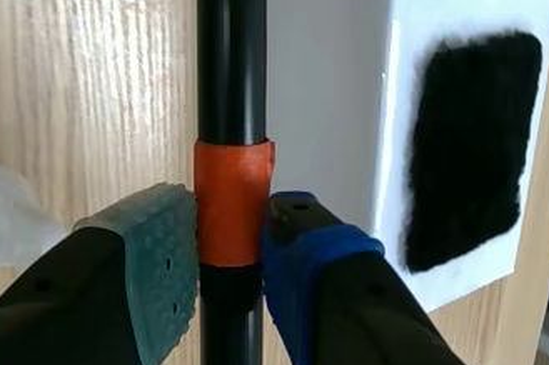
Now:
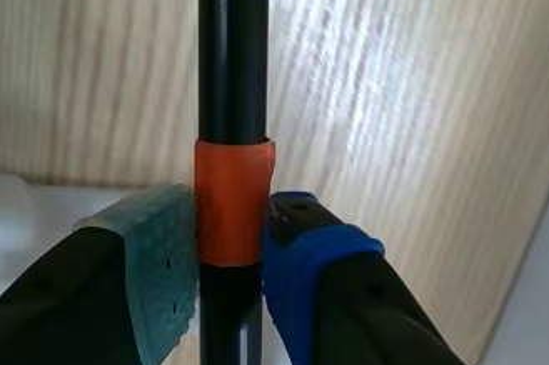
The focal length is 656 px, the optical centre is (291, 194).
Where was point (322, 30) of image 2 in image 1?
[30, 20]
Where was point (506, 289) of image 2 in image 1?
hidden
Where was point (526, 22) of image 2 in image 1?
out of view
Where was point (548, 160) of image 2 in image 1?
hidden
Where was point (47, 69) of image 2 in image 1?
out of view
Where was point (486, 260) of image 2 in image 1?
hidden
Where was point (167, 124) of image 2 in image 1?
out of view
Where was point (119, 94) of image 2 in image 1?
out of view
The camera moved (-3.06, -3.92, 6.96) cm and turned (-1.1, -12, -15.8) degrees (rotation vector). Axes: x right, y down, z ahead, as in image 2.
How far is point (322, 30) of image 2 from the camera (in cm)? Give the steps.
In image 1: (30, 20)
Lens distortion: small
With the camera's turn undone = (30, 20) rotated by (1.1, 12, 15.8) degrees = (231, -28)
Shift in x = 231 − 322 = -91 px
Pixels from centre = 231 − 291 = -60 px
Depth = (focal length × move right − pixels from centre × move ahead) / shift = (656 × (-3.06) − (-60) × 6.96) / (-91) = (-2007.36 − (-417.6)) / (-91) = -1589.76 / (-91) = 17.5 cm
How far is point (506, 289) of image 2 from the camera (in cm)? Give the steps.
In image 1: hidden, so can't triangulate
Estimated depth ≈ 24.6 cm
